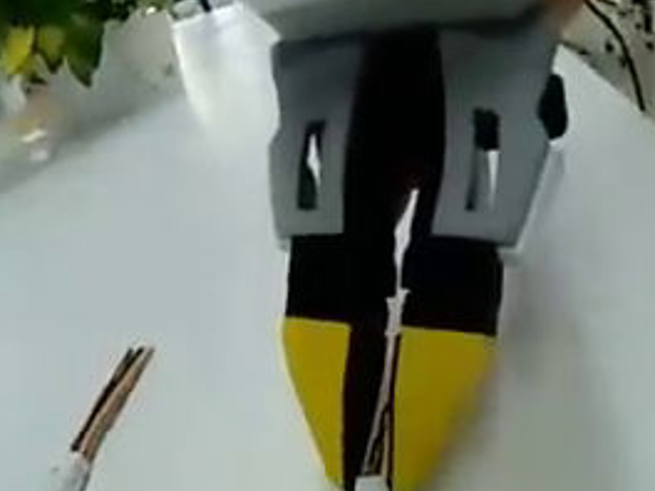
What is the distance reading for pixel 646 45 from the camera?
2.973 m

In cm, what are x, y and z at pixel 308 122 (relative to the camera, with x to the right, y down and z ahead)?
(-0.6, -3.5, 14.8)

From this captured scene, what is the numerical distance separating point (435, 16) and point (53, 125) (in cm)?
62.2

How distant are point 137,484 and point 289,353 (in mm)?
84

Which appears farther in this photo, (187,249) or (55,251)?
(55,251)

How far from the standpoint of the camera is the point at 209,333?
22.4 cm

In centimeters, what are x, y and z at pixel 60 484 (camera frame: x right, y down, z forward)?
(-9.9, 8.3, 15.8)

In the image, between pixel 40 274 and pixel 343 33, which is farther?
pixel 40 274

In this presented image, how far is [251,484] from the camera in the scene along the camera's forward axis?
0.507ft

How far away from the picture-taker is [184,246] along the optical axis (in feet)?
0.968

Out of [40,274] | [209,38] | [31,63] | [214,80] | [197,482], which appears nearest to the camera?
[197,482]

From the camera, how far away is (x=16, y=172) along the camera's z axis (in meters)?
0.601

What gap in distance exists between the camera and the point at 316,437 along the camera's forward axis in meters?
0.135

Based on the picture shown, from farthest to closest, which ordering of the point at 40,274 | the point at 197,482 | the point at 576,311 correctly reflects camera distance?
the point at 40,274 > the point at 576,311 > the point at 197,482

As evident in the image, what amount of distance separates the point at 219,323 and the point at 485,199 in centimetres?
14.2

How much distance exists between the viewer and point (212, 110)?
0.525 m

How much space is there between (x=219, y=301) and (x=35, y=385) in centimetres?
10.5

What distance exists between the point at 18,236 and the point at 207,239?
227 mm

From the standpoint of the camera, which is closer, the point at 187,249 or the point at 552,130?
the point at 552,130

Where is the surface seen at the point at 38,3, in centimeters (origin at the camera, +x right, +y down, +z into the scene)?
(-34.5, -29.2, 50.5)

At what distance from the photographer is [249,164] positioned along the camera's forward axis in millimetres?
370

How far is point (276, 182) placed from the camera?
149mm

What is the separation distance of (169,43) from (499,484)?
0.646 m
